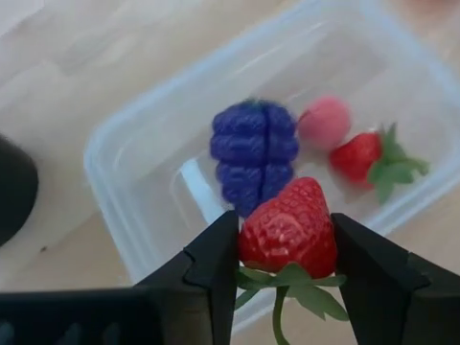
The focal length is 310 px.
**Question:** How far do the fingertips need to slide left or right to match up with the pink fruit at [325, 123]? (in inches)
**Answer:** Right by 1.0 inches.

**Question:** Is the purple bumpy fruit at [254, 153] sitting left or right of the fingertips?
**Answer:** Left.

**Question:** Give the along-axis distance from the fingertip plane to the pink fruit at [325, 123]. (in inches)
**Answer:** 3.1 inches.

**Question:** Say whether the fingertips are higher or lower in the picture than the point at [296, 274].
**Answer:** Higher.

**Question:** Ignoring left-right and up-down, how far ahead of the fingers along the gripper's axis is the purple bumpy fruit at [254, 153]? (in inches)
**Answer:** 2.0 inches.

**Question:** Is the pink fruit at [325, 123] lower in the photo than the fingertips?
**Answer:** No.

